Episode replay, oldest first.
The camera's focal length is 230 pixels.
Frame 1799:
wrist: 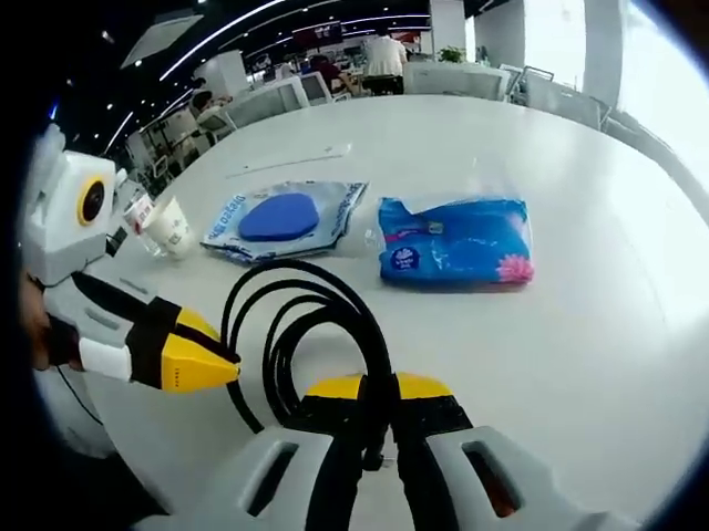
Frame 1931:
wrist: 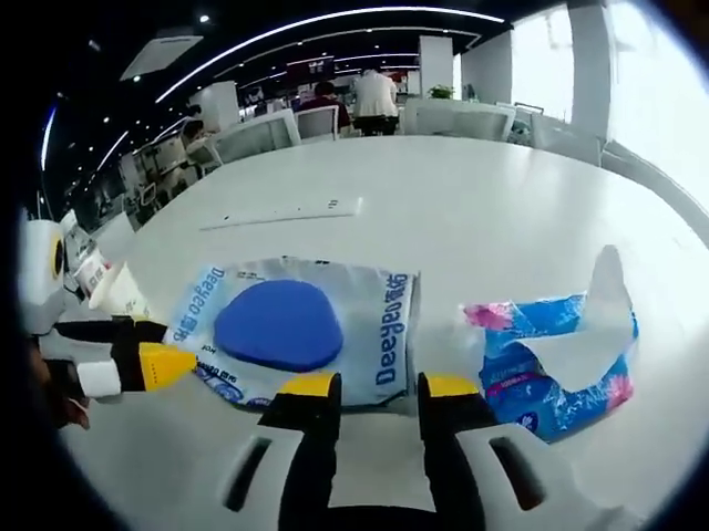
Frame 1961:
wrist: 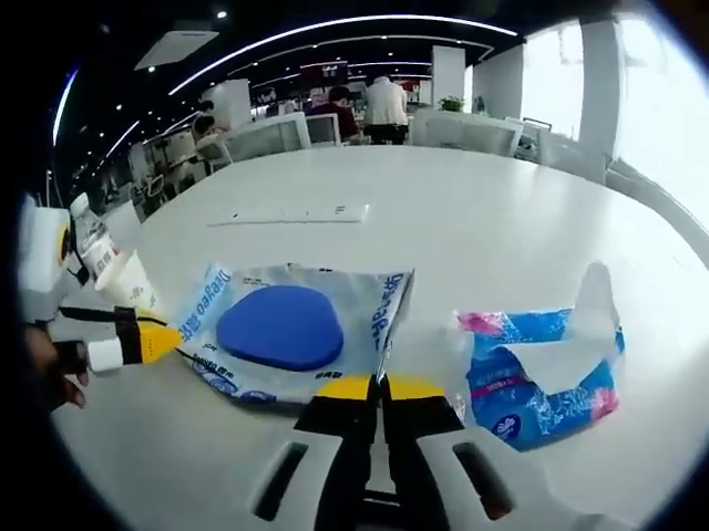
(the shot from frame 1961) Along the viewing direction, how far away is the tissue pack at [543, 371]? about 7.9 centimeters
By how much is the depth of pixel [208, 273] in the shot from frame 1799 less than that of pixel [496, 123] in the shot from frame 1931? 48.3 centimeters
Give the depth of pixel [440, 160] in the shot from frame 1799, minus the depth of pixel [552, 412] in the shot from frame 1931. 24.8 centimeters
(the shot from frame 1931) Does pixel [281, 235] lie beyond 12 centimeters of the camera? yes
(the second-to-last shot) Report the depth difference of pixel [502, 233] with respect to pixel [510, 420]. about 16.5 centimeters
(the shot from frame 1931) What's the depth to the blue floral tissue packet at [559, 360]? about 7.2 centimeters
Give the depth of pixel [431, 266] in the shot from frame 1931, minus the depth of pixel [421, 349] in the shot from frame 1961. 5.2 centimeters
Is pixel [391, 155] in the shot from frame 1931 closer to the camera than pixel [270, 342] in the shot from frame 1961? no
